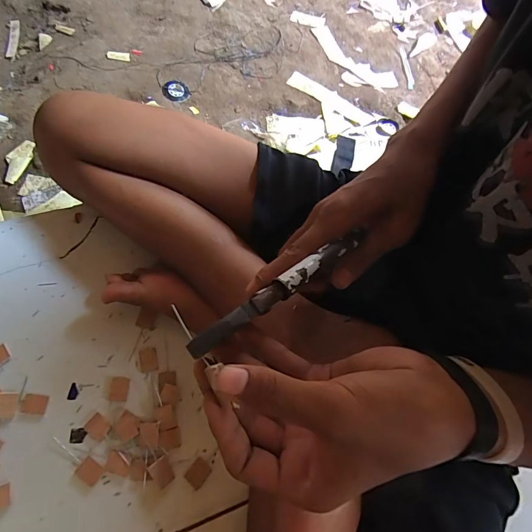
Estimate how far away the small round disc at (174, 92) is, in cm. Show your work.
Edge pixels: (162, 92), (190, 92)
Real size ≈ 5.5 cm
Apparent size = 190 - 162 = 28 px
Focal length ≈ 380 px
Distance = focal length * real size / apparent size = 380 * 5.5 / 28 = 74.6 cm
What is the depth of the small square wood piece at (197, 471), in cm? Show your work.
Edge pixels: (207, 461), (189, 484)
Real size ≈ 3.1 cm
Apparent size = sqrt((207 - 189)^2 + (484 - 461)^2) = 29 px
Distance = focal length * real size / apparent size = 380 * 3.1 / 29 = 40.6 cm
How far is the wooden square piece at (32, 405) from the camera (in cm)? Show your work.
Edge pixels: (20, 404), (48, 404)
Real size ≈ 3.0 cm
Apparent size = 48 - 20 = 28 px
Distance = focal length * real size / apparent size = 380 * 3.0 / 28 = 40.7 cm
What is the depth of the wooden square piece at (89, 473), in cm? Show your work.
Edge pixels: (80, 463), (99, 480)
Real size ≈ 2.6 cm
Apparent size = sqrt((99 - 80)^2 + (480 - 463)^2) = 25 px
Distance = focal length * real size / apparent size = 380 * 2.6 / 25 = 39.5 cm
